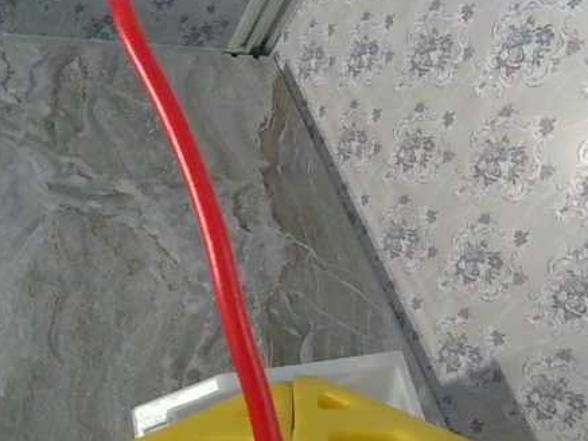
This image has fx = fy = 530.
<question>Please tell me the depth of the point at column 404, row 309 as seen from the camera. Answer in a sentence.</question>
<answer>The camera is separated from the point at column 404, row 309 by 51 cm.</answer>
<question>Estimate the camera's range to the point at column 442, row 79. Answer in a sentence.</question>
<answer>The point at column 442, row 79 is at a depth of 45 cm.</answer>
<question>So how far away from us is the point at column 376, row 410 in this picture? Answer in a sentence.</question>
<answer>The range from the camera to the point at column 376, row 410 is 8 cm.</answer>
<question>Can you measure the point at column 530, row 203 to the point at column 376, row 410? Answer in a sentence.</question>
<answer>In the real scene, the point at column 530, row 203 and the point at column 376, row 410 are separated by 36 cm, point to point.</answer>
<question>the point at column 530, row 203 further from lens than the point at column 392, row 434</question>
<answer>yes</answer>
